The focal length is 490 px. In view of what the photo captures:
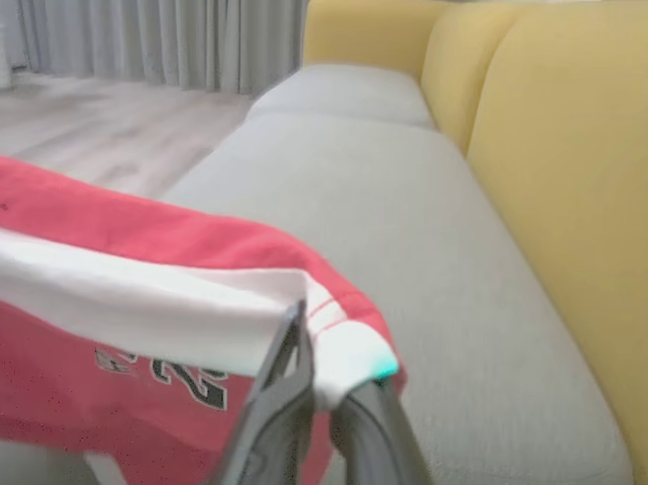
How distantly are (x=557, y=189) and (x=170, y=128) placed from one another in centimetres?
201.4

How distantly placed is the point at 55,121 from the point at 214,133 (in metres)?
0.73

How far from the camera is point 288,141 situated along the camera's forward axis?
997 millimetres

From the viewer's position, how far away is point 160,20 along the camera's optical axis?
10.402ft

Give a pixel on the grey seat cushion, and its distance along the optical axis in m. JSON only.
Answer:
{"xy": [376, 206], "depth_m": 0.714}

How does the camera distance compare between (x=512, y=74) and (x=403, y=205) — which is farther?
(x=512, y=74)

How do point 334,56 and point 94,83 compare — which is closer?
point 334,56

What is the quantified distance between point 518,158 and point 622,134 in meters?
0.34

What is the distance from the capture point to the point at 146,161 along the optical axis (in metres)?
1.89

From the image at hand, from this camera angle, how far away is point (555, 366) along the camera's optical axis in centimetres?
45.5

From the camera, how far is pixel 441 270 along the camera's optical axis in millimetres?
572

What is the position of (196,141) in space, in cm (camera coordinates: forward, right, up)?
(220.4, -57.1, 44.9)

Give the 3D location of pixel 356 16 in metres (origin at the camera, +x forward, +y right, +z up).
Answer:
(2.314, 0.149, 1.041)

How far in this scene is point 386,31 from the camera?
2300 millimetres

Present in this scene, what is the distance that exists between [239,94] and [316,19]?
103.2cm

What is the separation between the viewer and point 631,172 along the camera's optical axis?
0.52 m

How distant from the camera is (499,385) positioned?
16.38 inches

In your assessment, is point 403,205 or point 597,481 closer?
point 597,481
